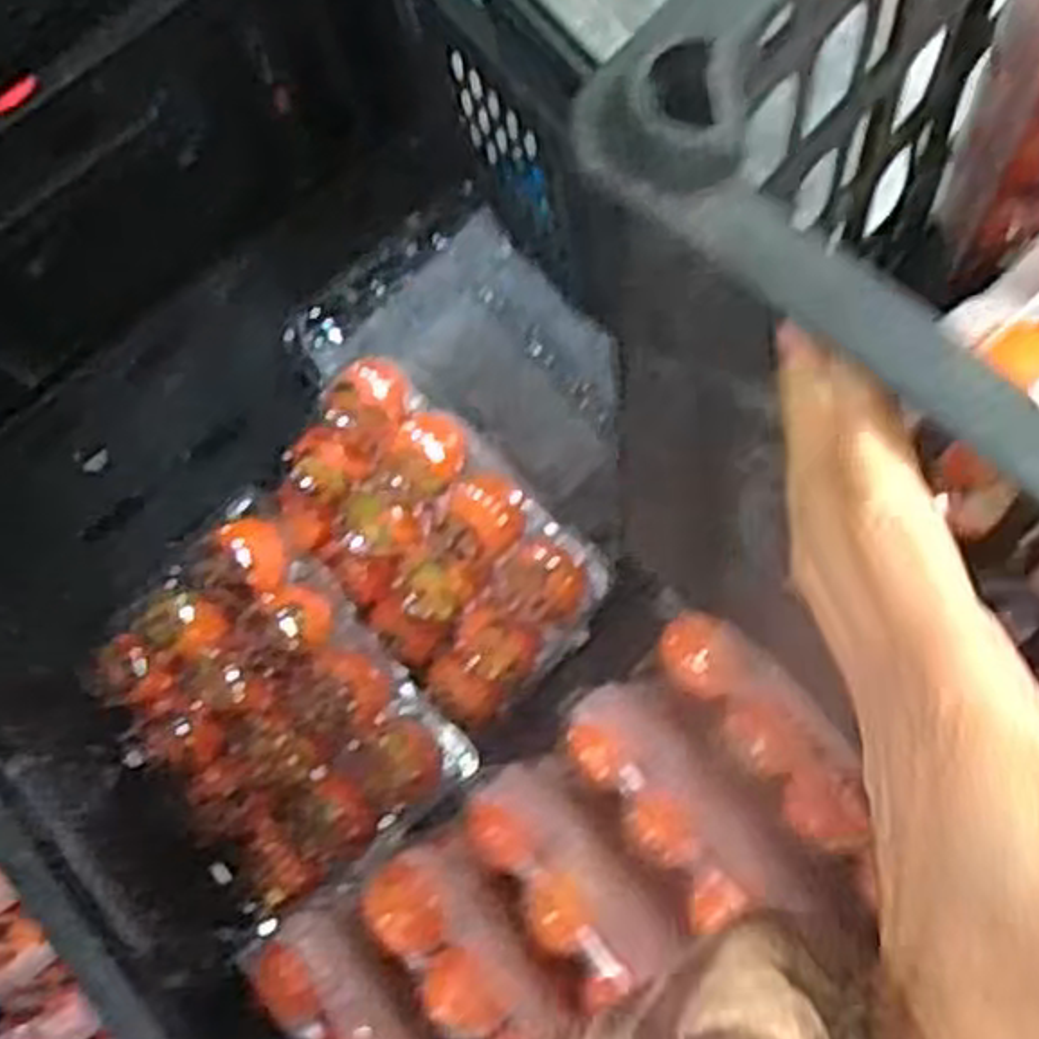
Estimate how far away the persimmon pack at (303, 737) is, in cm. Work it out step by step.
Opposite edges: (159, 585), (373, 845)
Actual size ≈ 18.1 cm
Size in pixels = √((373 - 159)² + (845 - 585)²) = 337 px
Focal length ≈ 1300 px
Depth = focal length · actual size / size in pixels = 1300 · 18.1 / 337 = 69.8 cm
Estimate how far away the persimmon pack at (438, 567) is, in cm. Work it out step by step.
Opposite edges: (322, 395), (572, 646)
Actual size ≈ 19.4 cm
Size in pixels = √((572 - 322)² + (646 - 395)²) = 354 px
Depth = focal length · actual size / size in pixels = 1300 · 19.4 / 354 = 71.2 cm
